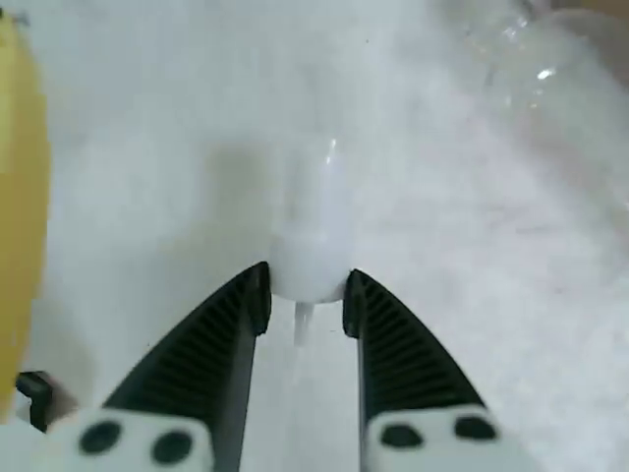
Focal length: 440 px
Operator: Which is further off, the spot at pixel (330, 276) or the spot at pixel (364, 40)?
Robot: the spot at pixel (364, 40)
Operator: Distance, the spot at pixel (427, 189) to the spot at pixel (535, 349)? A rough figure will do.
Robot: 3 inches
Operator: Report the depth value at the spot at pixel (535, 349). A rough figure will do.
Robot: 7 inches
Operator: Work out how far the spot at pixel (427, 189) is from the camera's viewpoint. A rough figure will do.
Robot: 7 inches
